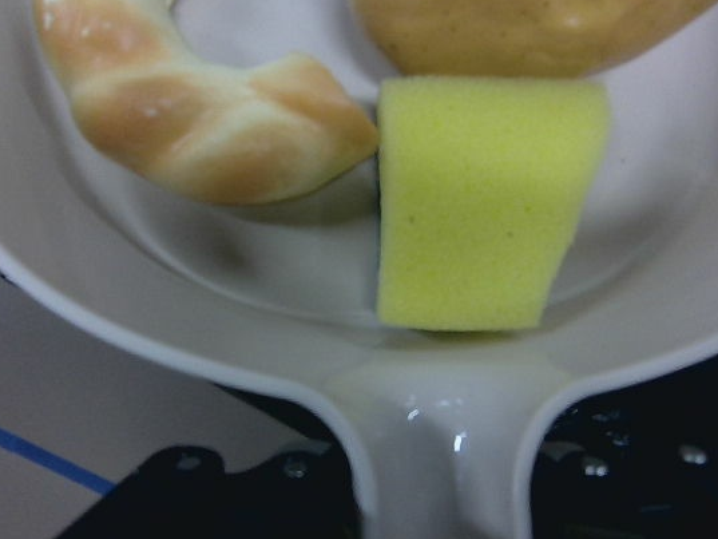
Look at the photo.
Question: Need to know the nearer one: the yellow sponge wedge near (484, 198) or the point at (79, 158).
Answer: The yellow sponge wedge near (484, 198).

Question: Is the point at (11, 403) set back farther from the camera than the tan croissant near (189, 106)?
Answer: Yes.

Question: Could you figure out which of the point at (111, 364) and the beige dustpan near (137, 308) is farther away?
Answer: The point at (111, 364).

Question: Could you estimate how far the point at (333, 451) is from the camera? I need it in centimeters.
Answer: 11.6 cm.

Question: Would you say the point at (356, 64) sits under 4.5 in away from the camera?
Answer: No.

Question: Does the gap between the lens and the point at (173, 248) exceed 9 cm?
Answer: Yes.

